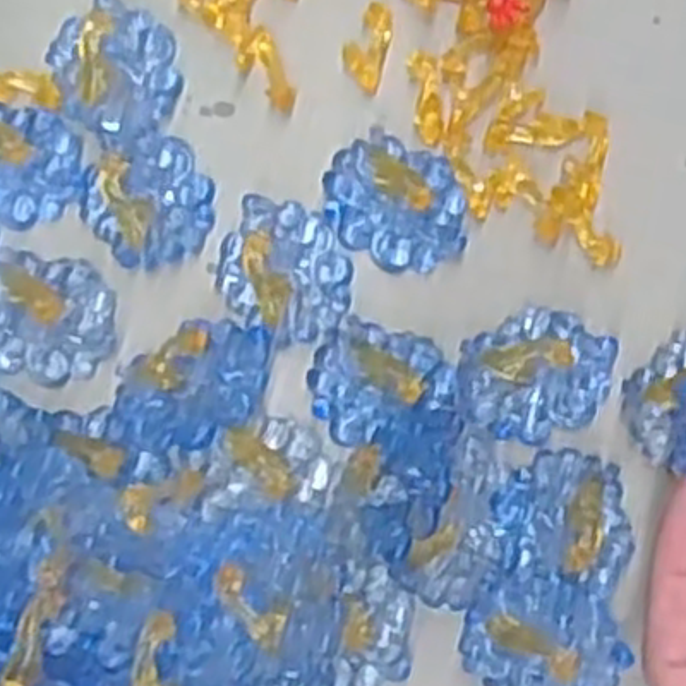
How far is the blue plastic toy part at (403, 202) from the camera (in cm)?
29.4
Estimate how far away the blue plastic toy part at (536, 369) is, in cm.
28.7
